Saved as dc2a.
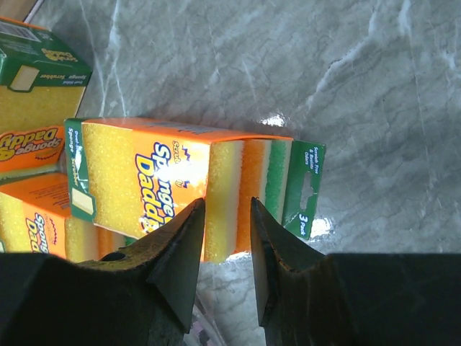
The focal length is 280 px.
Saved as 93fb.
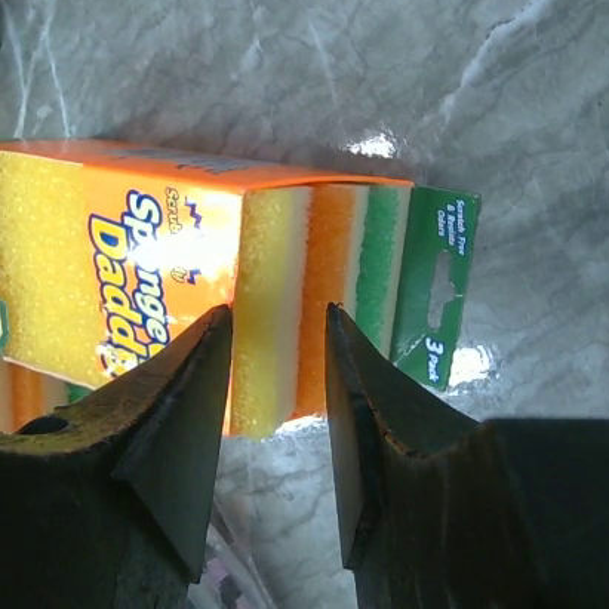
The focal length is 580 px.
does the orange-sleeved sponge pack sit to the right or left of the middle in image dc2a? Left
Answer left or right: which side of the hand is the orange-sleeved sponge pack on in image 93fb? Left
